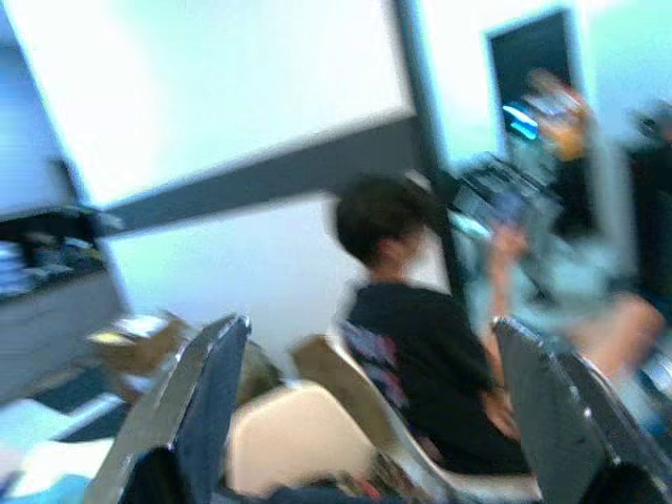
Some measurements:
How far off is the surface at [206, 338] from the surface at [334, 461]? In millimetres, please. 910 mm
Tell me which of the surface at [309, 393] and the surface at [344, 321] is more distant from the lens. the surface at [344, 321]
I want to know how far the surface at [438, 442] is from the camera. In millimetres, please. 936 mm
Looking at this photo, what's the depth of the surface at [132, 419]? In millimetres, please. 77 mm
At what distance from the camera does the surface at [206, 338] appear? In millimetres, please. 97 mm
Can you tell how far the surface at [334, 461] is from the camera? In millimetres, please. 903 mm
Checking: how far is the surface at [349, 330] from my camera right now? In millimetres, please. 1076 mm
